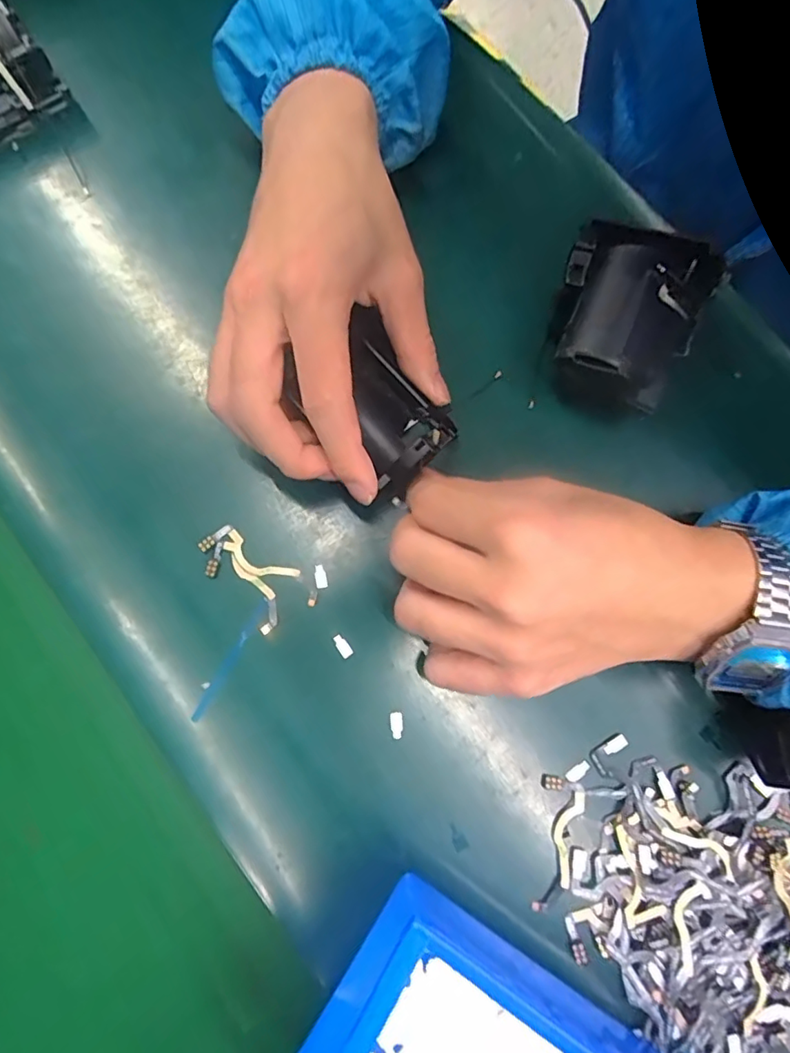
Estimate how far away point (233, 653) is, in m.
0.243
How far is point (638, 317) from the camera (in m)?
0.248
